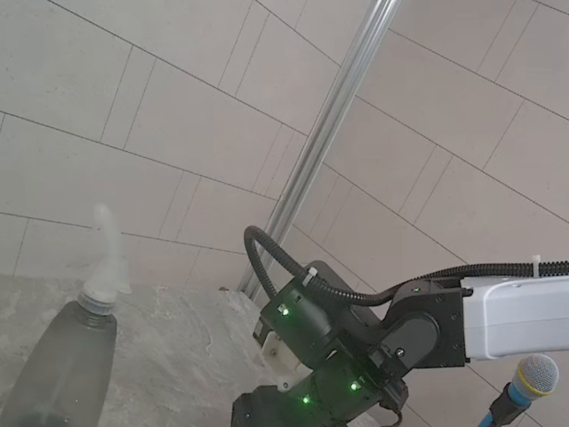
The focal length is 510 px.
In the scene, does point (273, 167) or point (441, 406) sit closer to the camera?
point (441, 406)

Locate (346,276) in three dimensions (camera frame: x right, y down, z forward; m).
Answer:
(0.116, 0.114, 0.933)

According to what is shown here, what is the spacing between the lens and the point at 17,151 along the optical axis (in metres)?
0.680

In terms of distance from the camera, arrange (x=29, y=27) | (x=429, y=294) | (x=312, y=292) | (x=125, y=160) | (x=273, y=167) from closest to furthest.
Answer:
1. (x=429, y=294)
2. (x=312, y=292)
3. (x=29, y=27)
4. (x=125, y=160)
5. (x=273, y=167)

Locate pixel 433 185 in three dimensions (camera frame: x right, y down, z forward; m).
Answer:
(0.252, -0.039, 0.855)

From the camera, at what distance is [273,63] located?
860 mm

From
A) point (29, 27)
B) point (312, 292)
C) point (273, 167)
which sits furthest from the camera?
point (273, 167)

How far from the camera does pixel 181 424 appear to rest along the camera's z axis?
577mm

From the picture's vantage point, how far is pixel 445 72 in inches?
34.30

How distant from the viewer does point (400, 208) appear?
88.4 cm

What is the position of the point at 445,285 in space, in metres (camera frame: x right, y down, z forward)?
(0.134, 0.057, 0.407)

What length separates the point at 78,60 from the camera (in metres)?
0.684

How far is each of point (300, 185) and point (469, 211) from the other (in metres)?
0.323

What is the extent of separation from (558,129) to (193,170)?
560mm

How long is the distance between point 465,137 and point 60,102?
58.3 centimetres

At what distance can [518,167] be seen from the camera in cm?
77.4

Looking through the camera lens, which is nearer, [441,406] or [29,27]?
[29,27]

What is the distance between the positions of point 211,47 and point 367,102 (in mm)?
303

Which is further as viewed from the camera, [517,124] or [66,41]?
[517,124]

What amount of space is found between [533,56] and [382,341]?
577 mm

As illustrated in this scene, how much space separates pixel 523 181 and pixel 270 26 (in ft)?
1.445

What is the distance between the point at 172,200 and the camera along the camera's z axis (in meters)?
0.844

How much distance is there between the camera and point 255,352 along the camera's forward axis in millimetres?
807
